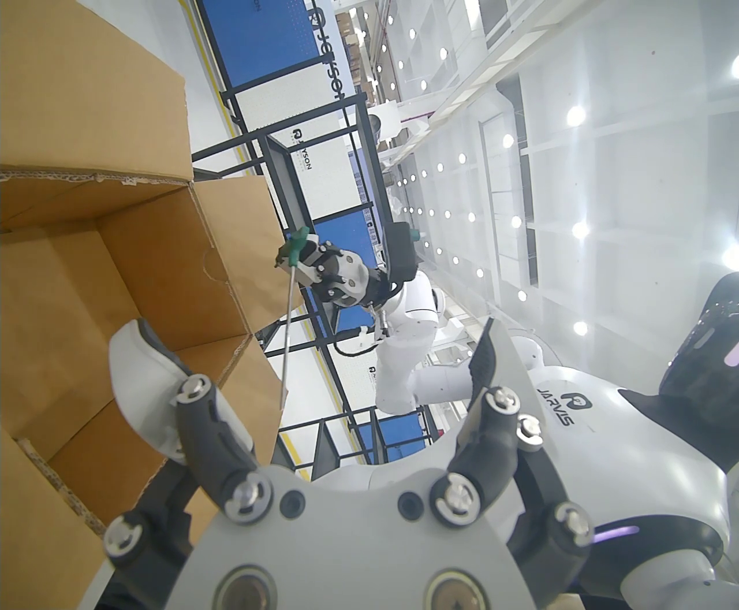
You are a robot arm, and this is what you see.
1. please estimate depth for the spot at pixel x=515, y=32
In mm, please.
3164 mm.
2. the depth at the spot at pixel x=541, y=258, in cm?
481.9 cm.
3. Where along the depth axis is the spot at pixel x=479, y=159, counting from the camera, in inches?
204.8 in.
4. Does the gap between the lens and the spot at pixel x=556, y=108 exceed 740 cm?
No.
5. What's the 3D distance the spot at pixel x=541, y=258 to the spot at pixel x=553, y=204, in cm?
93.5 cm.
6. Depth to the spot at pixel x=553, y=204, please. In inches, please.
171.1 in.
